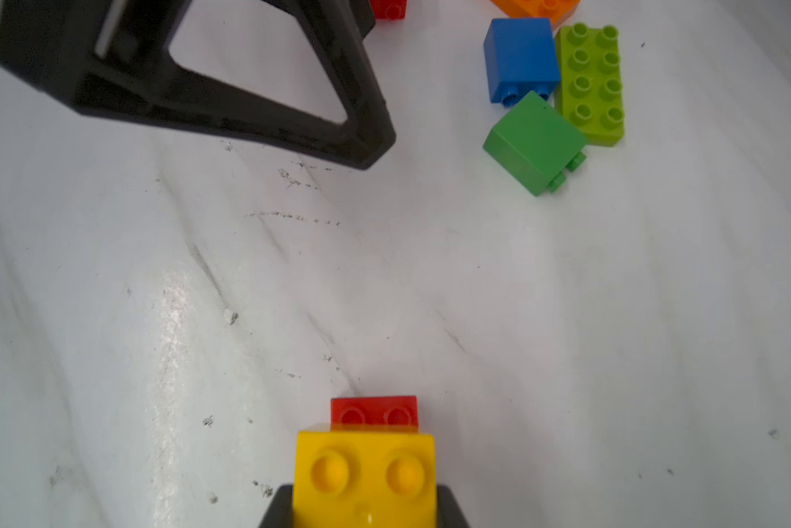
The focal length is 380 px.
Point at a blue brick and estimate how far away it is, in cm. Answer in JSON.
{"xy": [518, 46], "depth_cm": 19.9}
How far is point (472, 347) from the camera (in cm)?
18.0
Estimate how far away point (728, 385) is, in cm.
17.7
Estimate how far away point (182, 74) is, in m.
0.088
